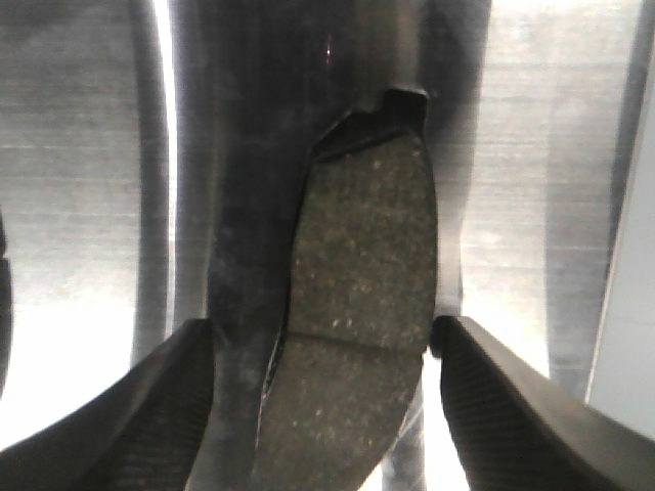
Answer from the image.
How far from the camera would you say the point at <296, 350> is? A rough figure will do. 12 cm
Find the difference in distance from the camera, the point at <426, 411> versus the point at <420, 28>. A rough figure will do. 3 cm
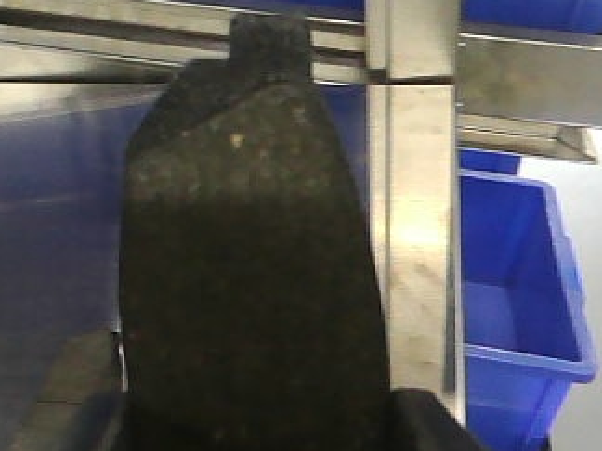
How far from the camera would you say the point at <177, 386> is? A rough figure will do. 11 cm
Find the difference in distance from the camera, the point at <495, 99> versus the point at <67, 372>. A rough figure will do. 29 cm
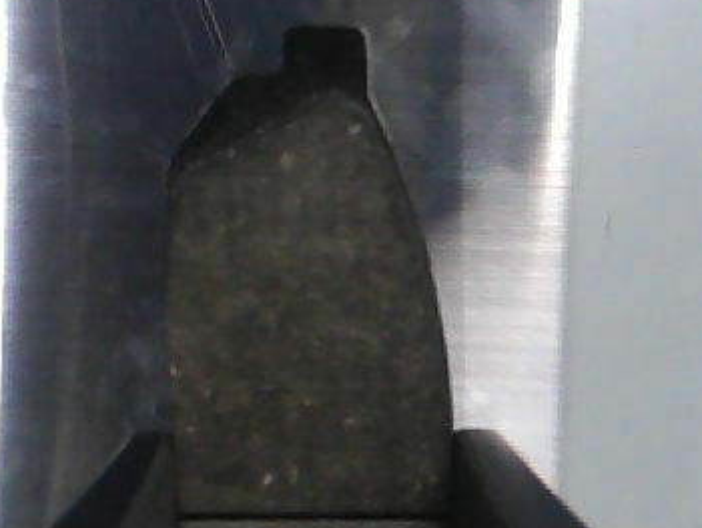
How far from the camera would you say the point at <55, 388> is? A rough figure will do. 22 cm
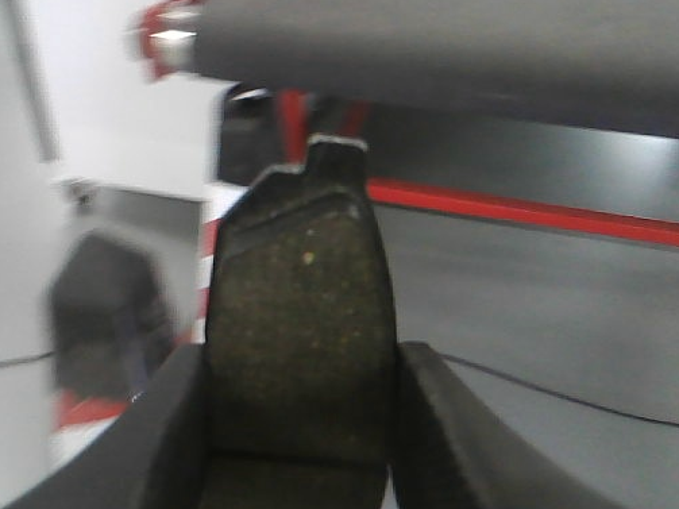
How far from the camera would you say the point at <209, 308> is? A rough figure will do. 12 cm
